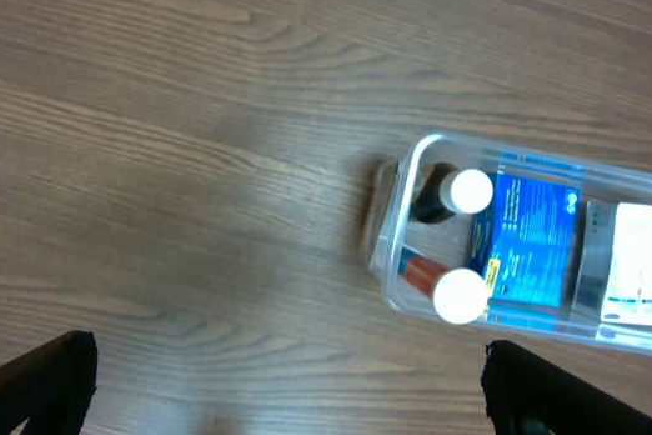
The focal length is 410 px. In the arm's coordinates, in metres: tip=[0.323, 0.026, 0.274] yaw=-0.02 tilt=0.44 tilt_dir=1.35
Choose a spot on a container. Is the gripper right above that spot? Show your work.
Container: at (613, 184)
Going straight down, the gripper lands at: (258, 239)
Error right in the image ≈ 0.278 m
Error up in the image ≈ 0.053 m
Image right, in the arm's axes = (cos(yaw), sin(yaw)) = (cos(-0.02), sin(-0.02)) = (1.000, -0.020)
Image up, in the arm's axes = (-sin(yaw), cos(yaw)) = (0.020, 1.000)
Move = error right × image right + error up × image up = 0.278 × (1.000, -0.020) + 0.053 × (0.020, 1.000) = (0.279, 0.047) m
New position = tip + move = (0.323, 0.026) + (0.279, 0.047) = (0.602, 0.073) m
Length of the move = √(0.279² + 0.047²) = 0.283 m
Lined up (within 0.02 m)? 0.283 ≥ 0.02, so no
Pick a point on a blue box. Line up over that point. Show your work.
Blue box: at (525, 224)
Going straight down, the gripper lands at: (258, 239)
Error right in the image ≈ 0.233 m
Error up in the image ≈ 0.018 m
Image right, in the arm's axes = (cos(yaw), sin(yaw)) = (cos(-0.02), sin(-0.02)) = (1.000, -0.020)
Image up, in the arm's axes = (-sin(yaw), cos(yaw)) = (0.020, 1.000)
Move = error right × image right + error up × image up = 0.233 × (1.000, -0.020) + 0.018 × (0.020, 1.000) = (0.233, 0.013) m
New position = tip + move = (0.323, 0.026) + (0.233, 0.013) = (0.556, 0.039) m
Length of the move = √(0.233² + 0.013²) = 0.233 m
Already lined up (within 0.02 m)? 0.233 ≥ 0.02, so no
